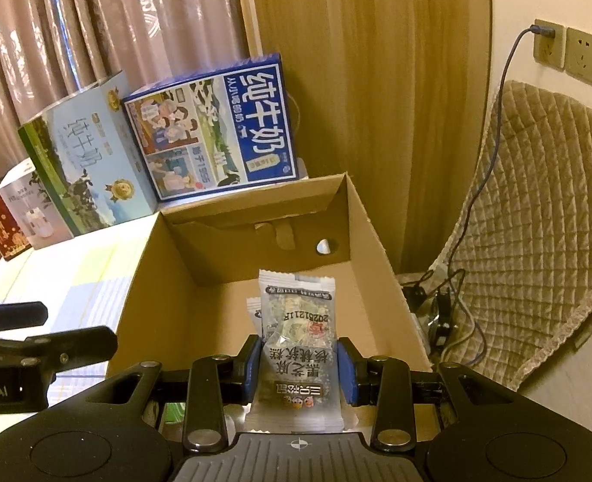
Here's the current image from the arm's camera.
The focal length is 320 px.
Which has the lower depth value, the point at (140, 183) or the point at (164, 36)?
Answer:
The point at (140, 183).
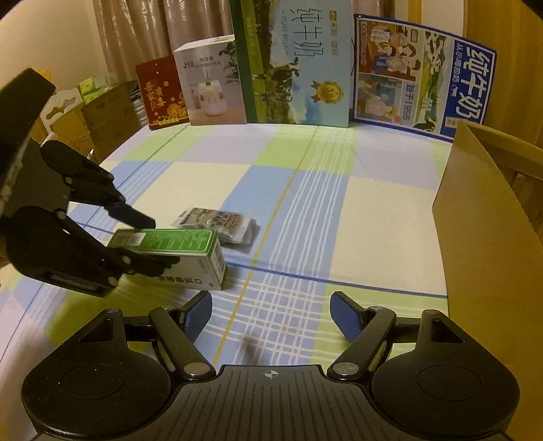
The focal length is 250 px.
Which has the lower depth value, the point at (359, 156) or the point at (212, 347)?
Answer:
The point at (212, 347).
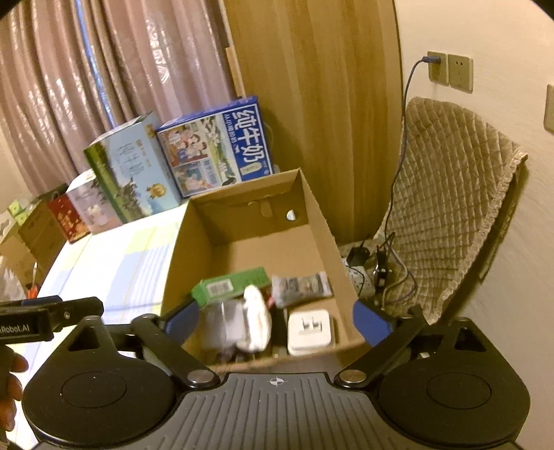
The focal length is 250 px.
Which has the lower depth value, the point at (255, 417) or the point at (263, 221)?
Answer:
The point at (255, 417).
